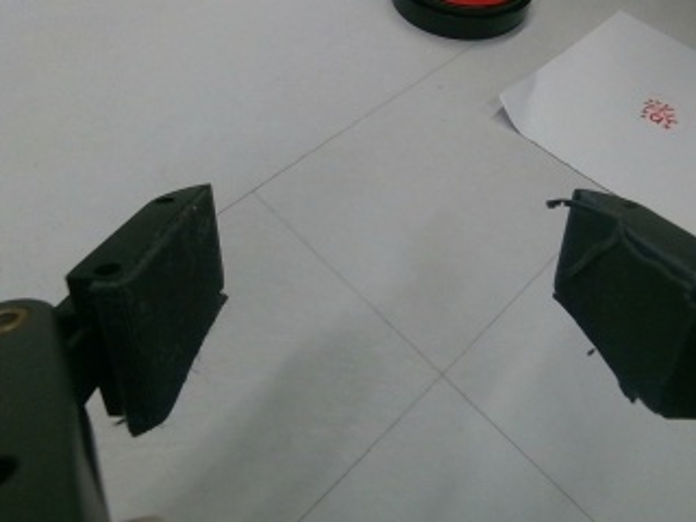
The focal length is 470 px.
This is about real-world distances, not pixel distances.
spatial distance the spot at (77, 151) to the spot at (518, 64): 189 millimeters
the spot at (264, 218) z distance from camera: 166 millimeters
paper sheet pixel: (681, 131)
